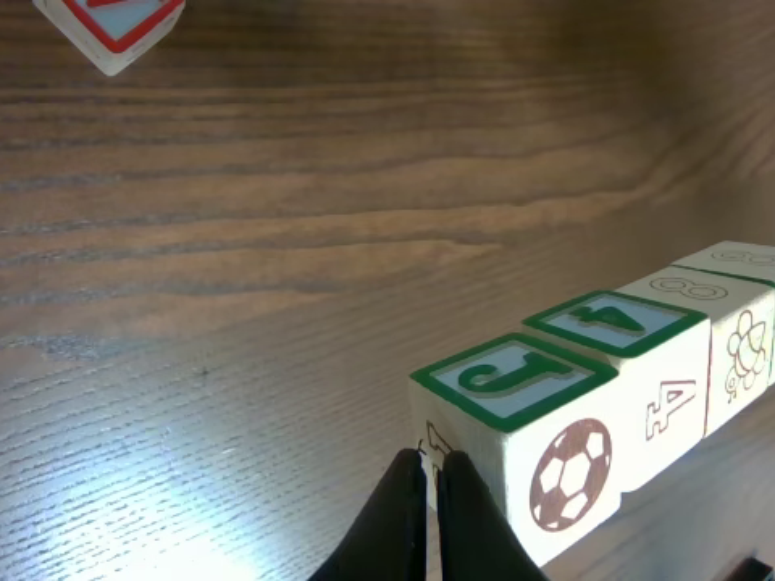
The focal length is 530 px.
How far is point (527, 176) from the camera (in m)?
0.297
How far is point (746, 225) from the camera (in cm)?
44.6
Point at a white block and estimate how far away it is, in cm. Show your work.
Location: (737, 300)
Edges: (684, 268), (759, 394)
Apparent size = √((759 - 684)² + (394 - 268)²) = 147 px
Real size ≈ 3.8 cm
Distance from the camera = focal length · real size / apparent size = 530 · 3.8 / 147 = 13.7 cm
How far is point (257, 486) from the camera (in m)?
0.227
